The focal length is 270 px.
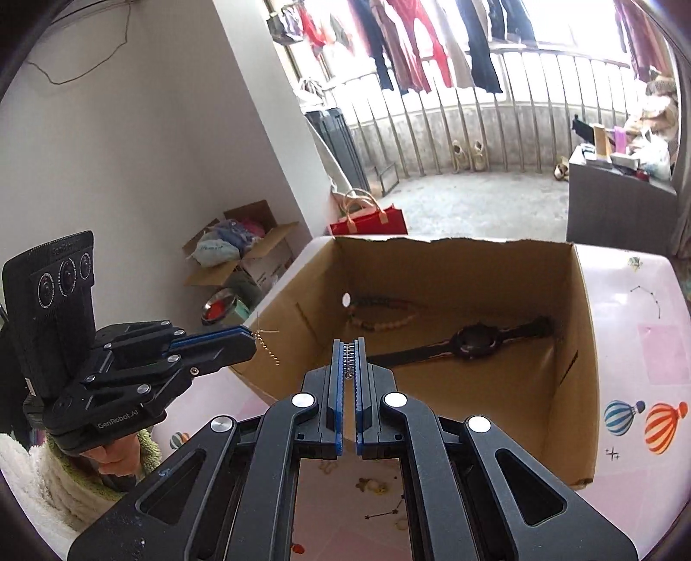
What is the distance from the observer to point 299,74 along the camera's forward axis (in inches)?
72.10

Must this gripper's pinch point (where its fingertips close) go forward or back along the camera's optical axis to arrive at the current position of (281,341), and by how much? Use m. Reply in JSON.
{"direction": "forward", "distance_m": 0.141}

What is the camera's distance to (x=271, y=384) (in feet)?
0.841

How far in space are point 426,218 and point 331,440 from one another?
162.7 cm

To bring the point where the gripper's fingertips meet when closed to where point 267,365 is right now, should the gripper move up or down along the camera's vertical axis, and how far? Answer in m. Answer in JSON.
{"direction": "down", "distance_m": 0.048}

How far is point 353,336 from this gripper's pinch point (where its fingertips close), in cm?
21.4

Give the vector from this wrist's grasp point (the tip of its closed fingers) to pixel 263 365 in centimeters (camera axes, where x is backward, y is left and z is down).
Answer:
(-11.9, 9.3, 4.6)

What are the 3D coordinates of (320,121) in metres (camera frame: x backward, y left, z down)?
(-1.291, 0.193, -0.925)

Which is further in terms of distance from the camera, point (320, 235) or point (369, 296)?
point (320, 235)

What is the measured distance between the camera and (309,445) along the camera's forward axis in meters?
0.063

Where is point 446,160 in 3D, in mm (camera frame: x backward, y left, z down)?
(-1984, -787, -1049)

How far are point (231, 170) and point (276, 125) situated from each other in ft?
1.074

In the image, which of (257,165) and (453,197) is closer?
(257,165)

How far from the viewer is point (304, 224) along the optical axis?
114.7cm

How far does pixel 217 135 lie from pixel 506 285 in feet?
4.205

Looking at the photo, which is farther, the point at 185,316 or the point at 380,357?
the point at 185,316

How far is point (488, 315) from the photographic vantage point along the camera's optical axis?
0.288 meters

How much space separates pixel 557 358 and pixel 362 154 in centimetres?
240.2

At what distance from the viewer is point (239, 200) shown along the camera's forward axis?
1199 mm

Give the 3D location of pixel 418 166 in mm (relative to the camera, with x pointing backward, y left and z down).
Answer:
(-2120, -562, -1034)

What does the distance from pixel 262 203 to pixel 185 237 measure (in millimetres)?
495

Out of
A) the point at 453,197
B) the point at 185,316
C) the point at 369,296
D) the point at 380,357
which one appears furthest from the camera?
the point at 453,197

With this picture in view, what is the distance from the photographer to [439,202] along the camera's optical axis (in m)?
1.686

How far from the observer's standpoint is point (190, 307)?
1254 mm

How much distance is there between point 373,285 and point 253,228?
0.987m

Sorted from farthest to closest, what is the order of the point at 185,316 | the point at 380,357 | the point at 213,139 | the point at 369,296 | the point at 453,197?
the point at 453,197, the point at 185,316, the point at 213,139, the point at 369,296, the point at 380,357

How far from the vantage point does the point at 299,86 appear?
1.778 meters
